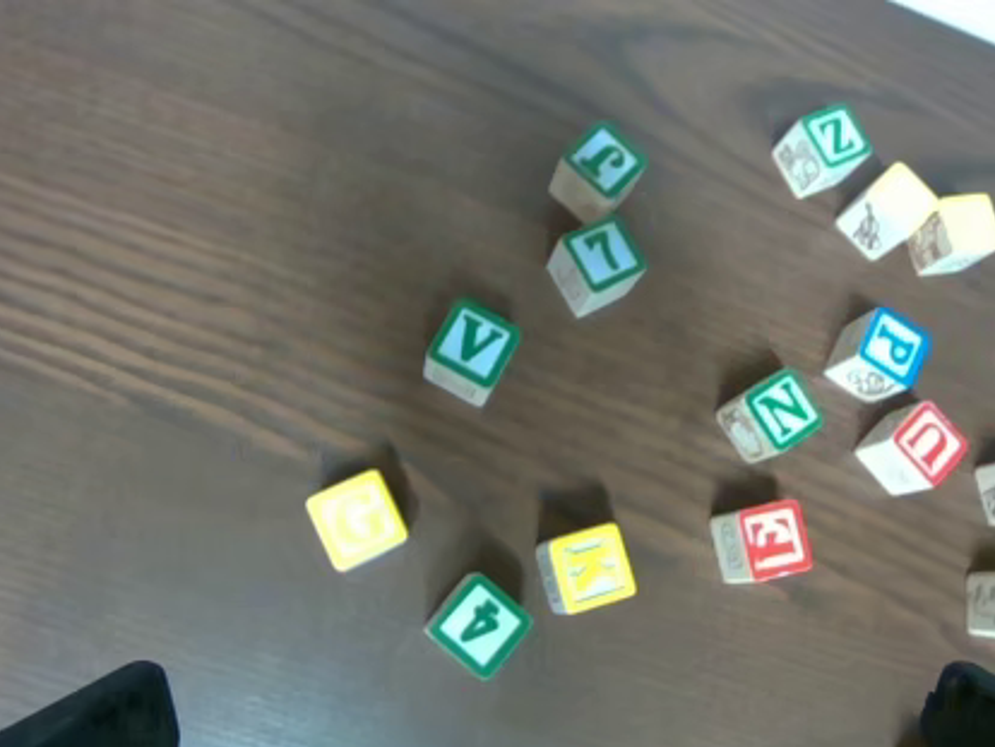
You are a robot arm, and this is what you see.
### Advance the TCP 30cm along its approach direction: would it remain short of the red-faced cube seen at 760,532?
no

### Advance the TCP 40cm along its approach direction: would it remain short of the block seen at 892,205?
no

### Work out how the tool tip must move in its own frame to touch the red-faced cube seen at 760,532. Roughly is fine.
right 9cm, down 11cm, forward 21cm

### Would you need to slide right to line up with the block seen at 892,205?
yes

